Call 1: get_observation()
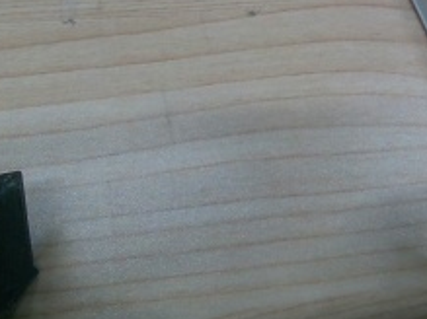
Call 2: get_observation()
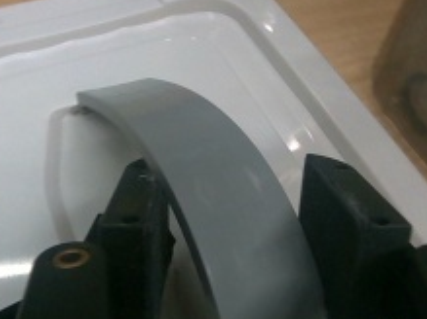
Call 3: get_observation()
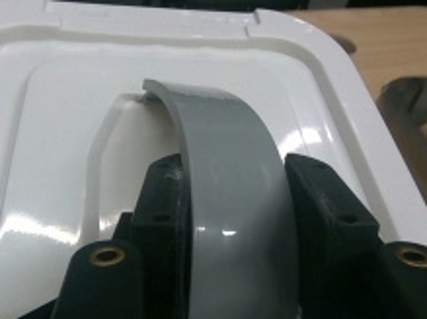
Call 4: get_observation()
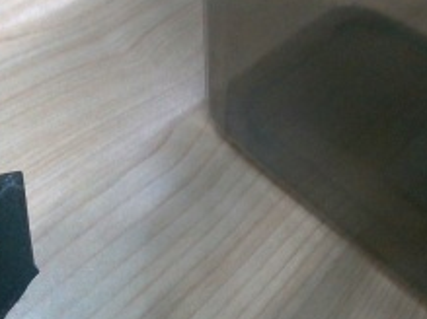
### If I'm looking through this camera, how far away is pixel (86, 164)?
15.9 cm

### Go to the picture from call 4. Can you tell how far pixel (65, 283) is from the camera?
13.3 cm

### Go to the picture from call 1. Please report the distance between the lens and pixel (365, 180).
10.7 cm

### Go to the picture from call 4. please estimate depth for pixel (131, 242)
14.3 cm

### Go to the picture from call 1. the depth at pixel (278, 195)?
10.4 cm

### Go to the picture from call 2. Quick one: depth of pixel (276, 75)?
17.3 cm

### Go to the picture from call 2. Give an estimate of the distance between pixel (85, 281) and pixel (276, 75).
13.0 cm

